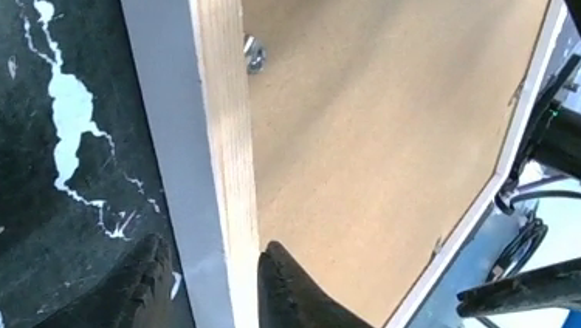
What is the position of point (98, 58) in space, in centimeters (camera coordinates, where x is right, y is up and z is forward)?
(-4.0, 2.2, 13.8)

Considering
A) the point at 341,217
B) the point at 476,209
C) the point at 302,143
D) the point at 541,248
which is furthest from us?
the point at 541,248

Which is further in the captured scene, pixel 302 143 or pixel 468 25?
pixel 468 25

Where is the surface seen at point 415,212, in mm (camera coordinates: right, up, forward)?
(72, -29, 401)

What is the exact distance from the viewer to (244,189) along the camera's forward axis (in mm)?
177

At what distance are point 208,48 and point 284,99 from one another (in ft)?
0.215

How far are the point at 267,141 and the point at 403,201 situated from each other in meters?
0.181

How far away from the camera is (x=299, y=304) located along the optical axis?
0.335 ft

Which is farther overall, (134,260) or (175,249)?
(175,249)

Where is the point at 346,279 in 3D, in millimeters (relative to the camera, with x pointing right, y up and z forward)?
(27, -58, 339)

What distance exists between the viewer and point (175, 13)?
0.127m

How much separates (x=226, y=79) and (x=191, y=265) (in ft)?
0.257

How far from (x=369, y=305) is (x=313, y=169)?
0.644ft

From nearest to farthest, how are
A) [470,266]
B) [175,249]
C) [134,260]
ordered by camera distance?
[134,260], [175,249], [470,266]

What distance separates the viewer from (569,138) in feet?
2.246

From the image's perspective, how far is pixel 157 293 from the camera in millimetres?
125

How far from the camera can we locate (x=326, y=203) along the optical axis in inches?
10.49

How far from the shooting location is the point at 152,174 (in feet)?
0.569

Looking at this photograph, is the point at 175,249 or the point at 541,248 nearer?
the point at 175,249

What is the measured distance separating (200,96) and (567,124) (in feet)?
2.033

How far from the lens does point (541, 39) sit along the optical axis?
47.3 cm

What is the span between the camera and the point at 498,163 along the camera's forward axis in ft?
1.871

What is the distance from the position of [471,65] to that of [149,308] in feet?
0.919
